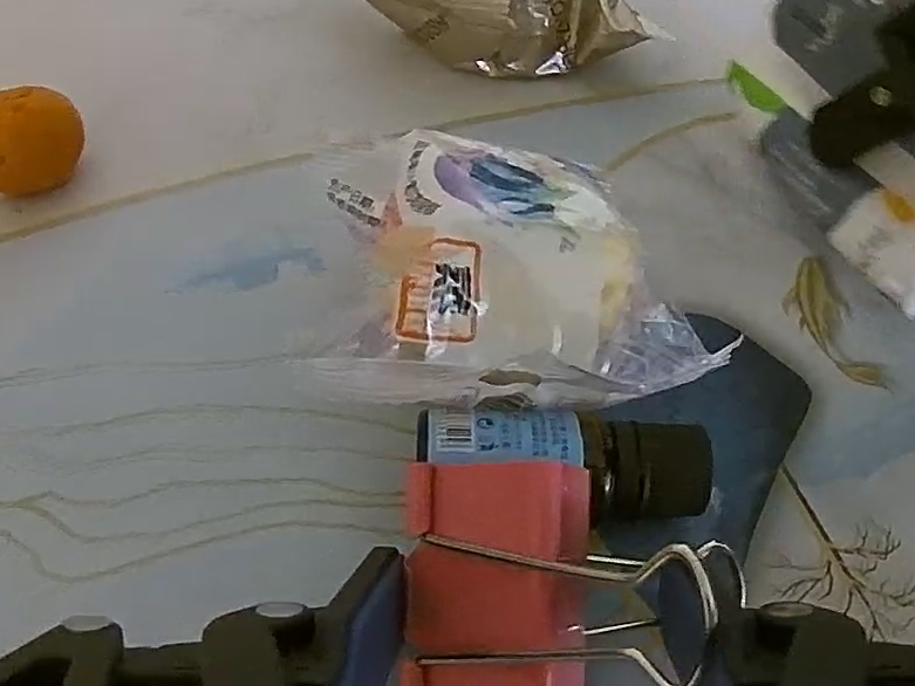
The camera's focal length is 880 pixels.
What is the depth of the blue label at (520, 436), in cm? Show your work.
Real size ≈ 2.9 cm
Edges: (422, 436), (581, 437)
Size in the image = √((581 - 422)² + (437 - 436)²) = 159 px
Distance from the camera = focal length × real size / size in the image = 880 × 2.9 / 159 = 16.1 cm
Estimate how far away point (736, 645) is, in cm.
10.1
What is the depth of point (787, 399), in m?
0.218
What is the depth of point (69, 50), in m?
0.283
